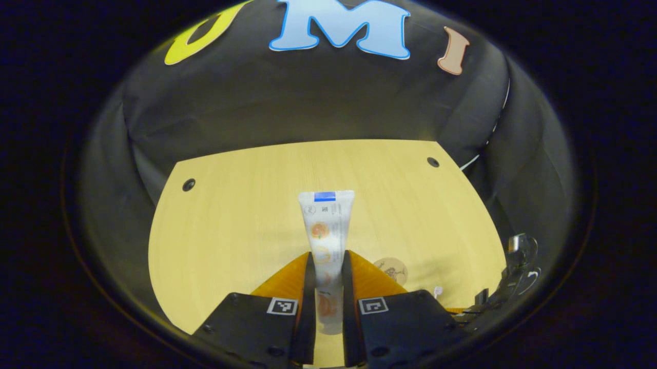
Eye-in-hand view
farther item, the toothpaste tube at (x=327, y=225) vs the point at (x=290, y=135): the point at (x=290, y=135)
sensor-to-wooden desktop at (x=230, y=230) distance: 36.5 centimetres
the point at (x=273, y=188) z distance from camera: 46.8 centimetres
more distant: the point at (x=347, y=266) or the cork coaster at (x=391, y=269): the cork coaster at (x=391, y=269)
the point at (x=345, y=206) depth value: 11.3 centimetres
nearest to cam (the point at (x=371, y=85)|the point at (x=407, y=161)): the point at (x=371, y=85)
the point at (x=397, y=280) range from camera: 29.4 centimetres
